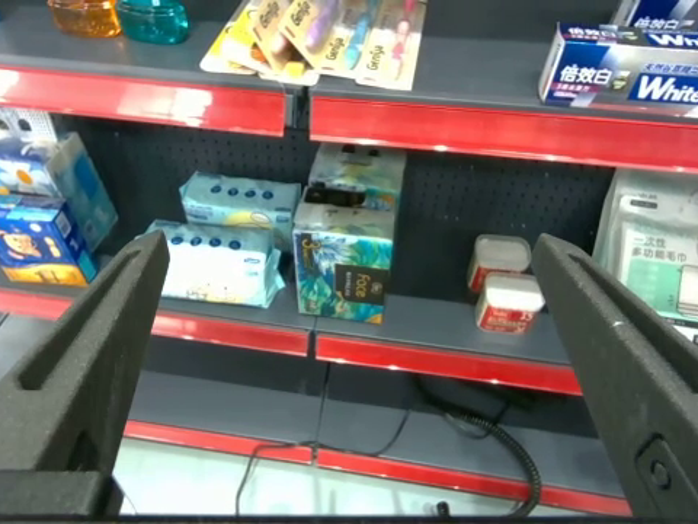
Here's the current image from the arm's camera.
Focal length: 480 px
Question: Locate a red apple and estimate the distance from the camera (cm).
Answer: not visible

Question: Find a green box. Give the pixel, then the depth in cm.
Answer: 348,249, 62.6 cm

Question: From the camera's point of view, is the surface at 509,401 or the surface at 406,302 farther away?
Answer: the surface at 509,401

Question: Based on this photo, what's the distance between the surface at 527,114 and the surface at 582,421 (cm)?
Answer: approx. 84.8 cm

